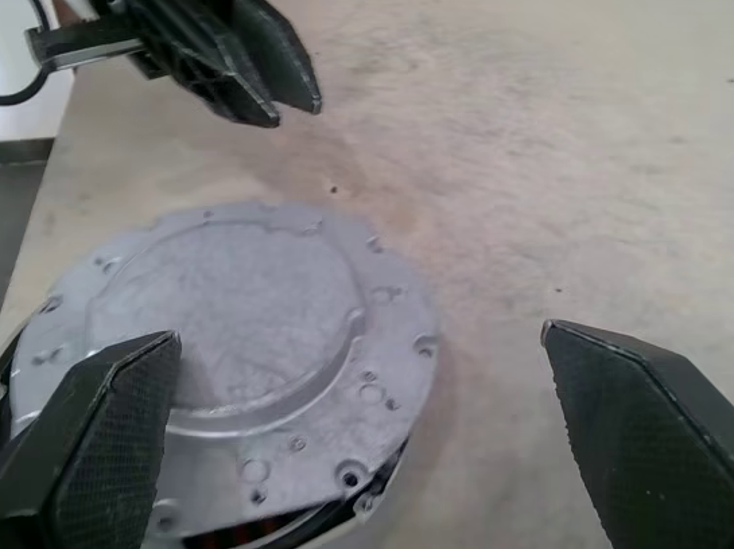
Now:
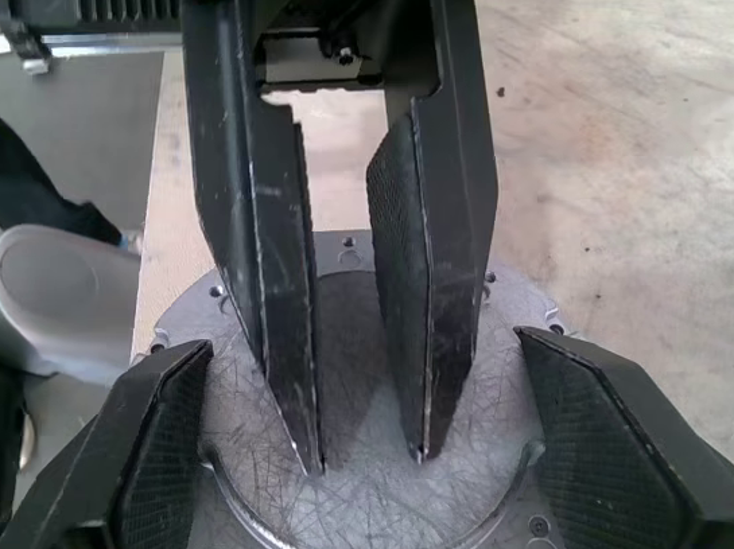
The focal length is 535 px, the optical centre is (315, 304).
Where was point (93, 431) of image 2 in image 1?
on the gripper
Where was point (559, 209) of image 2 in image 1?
hidden
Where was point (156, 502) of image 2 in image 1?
on the gripper
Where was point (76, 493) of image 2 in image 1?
on the gripper
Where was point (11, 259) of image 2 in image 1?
out of view
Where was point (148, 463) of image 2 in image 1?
on the gripper
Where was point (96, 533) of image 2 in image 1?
on the gripper
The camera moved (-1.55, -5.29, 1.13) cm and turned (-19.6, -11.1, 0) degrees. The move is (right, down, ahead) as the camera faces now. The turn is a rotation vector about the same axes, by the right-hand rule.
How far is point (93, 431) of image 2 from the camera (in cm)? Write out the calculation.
Match in image 1: it moves with the camera, so can't triangulate
Depth by eye ≈ 7.0 cm
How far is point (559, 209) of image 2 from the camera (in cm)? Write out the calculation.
Match in image 1: hidden, so can't triangulate
Depth by eye ≈ 17.2 cm
